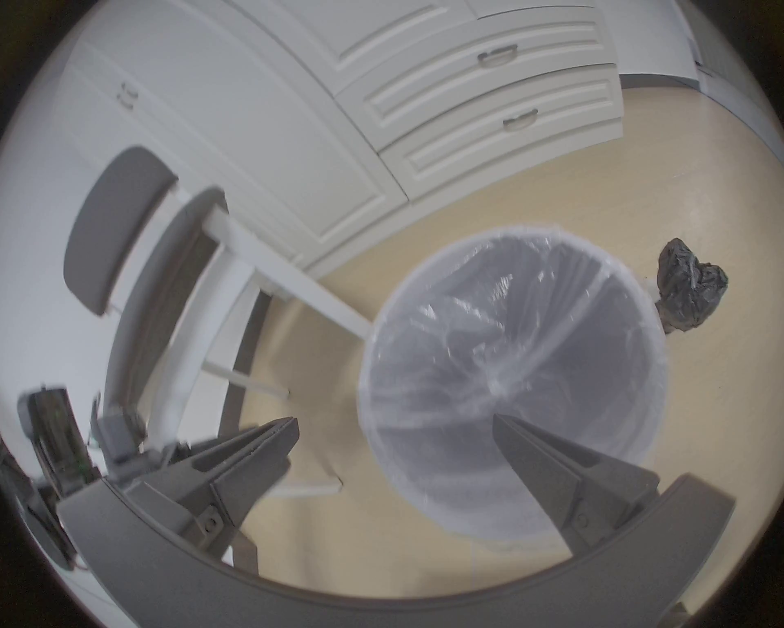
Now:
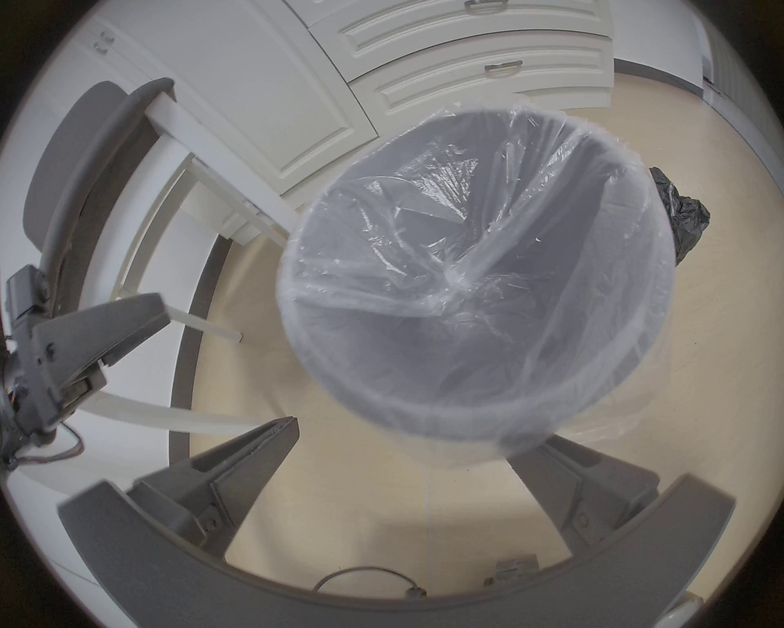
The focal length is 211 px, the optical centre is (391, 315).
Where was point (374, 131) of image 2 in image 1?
[404, 195]
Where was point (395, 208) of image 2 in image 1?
[446, 328]
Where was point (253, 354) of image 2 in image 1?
[301, 412]
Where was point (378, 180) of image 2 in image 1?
[430, 303]
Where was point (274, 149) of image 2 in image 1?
[311, 217]
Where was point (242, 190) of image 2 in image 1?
[302, 301]
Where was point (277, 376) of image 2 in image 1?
[327, 437]
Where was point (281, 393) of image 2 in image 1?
[331, 453]
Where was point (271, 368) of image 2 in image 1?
[320, 428]
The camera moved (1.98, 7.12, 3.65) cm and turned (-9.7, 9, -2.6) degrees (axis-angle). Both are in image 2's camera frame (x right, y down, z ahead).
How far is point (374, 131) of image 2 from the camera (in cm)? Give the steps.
In image 1: (404, 195)
Lens distortion: too large to triangulate
Estimated depth ≈ 49.5 cm
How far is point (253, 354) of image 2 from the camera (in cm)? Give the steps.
In image 1: (301, 412)
Lens distortion: too large to triangulate
Estimated depth ≈ 53.2 cm
